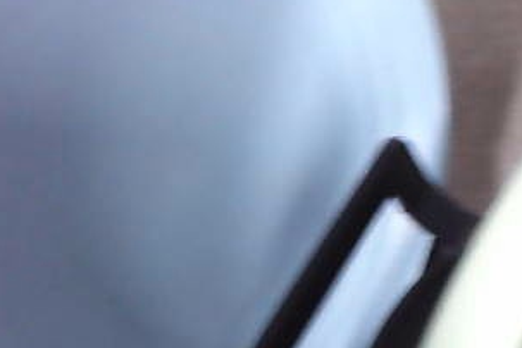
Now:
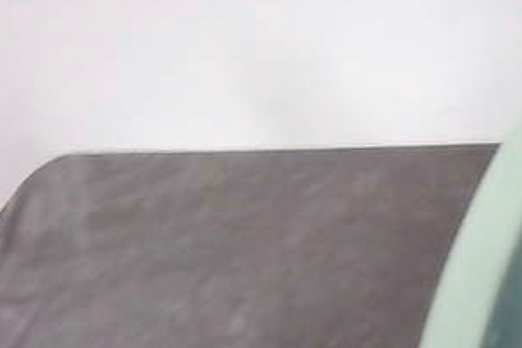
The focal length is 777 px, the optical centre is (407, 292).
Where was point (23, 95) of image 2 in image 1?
out of view
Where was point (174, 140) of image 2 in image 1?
out of view
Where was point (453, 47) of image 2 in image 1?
out of view
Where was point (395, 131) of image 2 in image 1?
out of view
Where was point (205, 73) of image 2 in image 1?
out of view
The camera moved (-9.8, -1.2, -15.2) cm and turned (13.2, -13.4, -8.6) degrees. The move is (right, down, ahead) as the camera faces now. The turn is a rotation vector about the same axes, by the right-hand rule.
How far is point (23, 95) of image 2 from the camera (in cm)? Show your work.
In image 1: out of view, so can't triangulate
Estimated depth ≈ 86.6 cm
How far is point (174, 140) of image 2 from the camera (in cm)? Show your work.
In image 1: out of view, so can't triangulate
Estimated depth ≈ 83.8 cm
